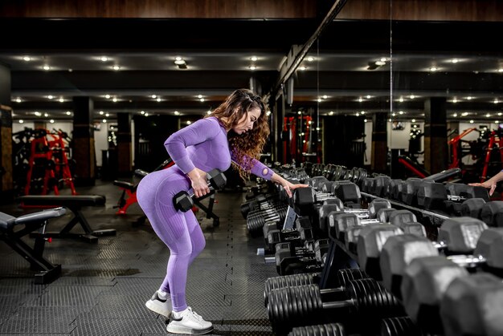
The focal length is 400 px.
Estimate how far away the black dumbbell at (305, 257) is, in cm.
237.3
